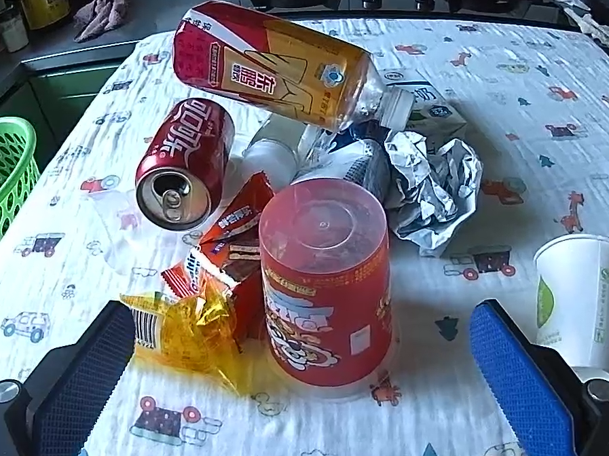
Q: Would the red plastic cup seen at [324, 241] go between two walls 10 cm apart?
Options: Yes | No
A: Yes
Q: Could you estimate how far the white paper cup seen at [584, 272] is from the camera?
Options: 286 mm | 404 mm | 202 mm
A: 202 mm
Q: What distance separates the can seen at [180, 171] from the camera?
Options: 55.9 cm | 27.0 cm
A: 27.0 cm
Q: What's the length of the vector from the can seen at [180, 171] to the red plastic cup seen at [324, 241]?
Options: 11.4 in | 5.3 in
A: 5.3 in
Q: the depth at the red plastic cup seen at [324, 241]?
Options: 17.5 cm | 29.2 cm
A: 17.5 cm
